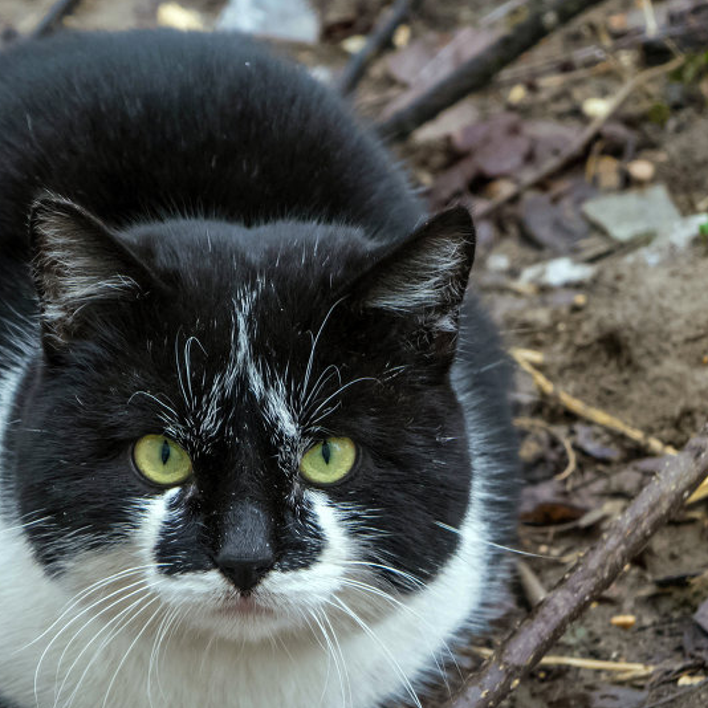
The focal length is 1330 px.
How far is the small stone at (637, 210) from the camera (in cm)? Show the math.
Opposite edges: (591, 222), (676, 206)
True size ≈ 25.2 cm
Size in pixels = √((676 − 591)² + (222 − 206)²) = 86 px
Depth = focal length × true size ÷ size in pixels = 1330 × 25.2 ÷ 86 = 389.7 cm
